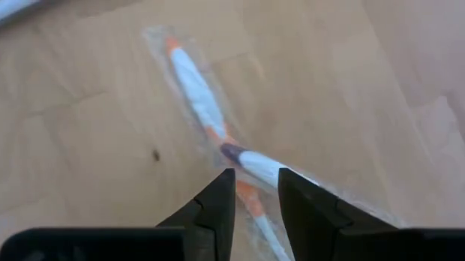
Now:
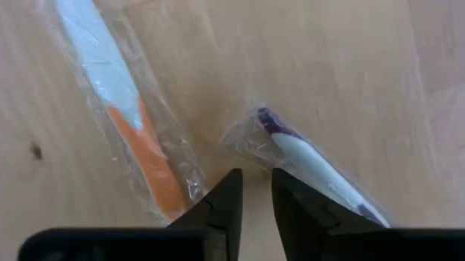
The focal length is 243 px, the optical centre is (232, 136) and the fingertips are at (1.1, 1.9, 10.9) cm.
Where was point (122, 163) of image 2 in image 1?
[212, 167]
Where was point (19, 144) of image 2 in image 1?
[144, 149]
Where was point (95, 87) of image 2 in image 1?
[197, 113]
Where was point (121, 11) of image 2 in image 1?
[210, 67]
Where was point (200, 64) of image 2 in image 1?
[257, 94]
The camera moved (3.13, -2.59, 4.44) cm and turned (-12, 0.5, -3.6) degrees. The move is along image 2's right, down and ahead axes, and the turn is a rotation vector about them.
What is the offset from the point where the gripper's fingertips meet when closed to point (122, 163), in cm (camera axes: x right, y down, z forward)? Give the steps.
Match in image 1: (212, 167)
Lens distortion: small
Corrected for the turn = (212, 167) rotated by (12, -0.5, 3.6) degrees = (210, 115)
Parallax in x = 210 - 122 = 88 px
Pixels from centre = 210 - 232 = -22 px
Depth = (focal length × move right - pixels from centre × move ahead) / parallax = (243 × 3.13 - (-22) × 4.44) / 88 = (760.59 - (-97.68)) / 88 = 858.27 / 88 = 9.8 cm
Right of the camera = (x - centre x) × depth / focal length = (122 - 232) × 9.8 / 243 = -4.4 cm
Down from the camera = (y - centre y) × depth / focal length = (163 - 136) × 9.8 / 243 = 1.1 cm
Offset = (right, down, depth) - fingertips = (-4.4, 1.1, 9.8) - (1.1, 1.9, 10.9) = (-5.5, -0.8, -1.1) cm
Between the fingers? no
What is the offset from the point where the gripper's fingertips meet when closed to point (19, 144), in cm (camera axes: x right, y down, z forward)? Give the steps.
Match in image 1: (144, 149)
Lens distortion: small
Corrected for the turn = (144, 149) rotated by (12, -0.5, 3.6) degrees = (141, 92)
Parallax in x = 141 - 19 = 122 px
Pixels from centre = 141 - 232 = -91 px
Depth = (focal length × move right - pixels from centre × move ahead) / parallax = (243 × 3.13 - (-91) × 4.44) / 122 = (760.59 - (-404.04)) / 122 = 1164.63 / 122 = 9.5 cm
Right of the camera = (x - centre x) × depth / focal length = (19 - 232) × 9.5 / 243 = -8.3 cm
Down from the camera = (y - centre y) × depth / focal length = (144 - 136) × 9.5 / 243 = 0.3 cm
Offset = (right, down, depth) - fingertips = (-8.3, 0.3, 9.5) - (1.1, 1.9, 10.9) = (-9.4, -1.6, -1.4) cm
Between the fingers? no
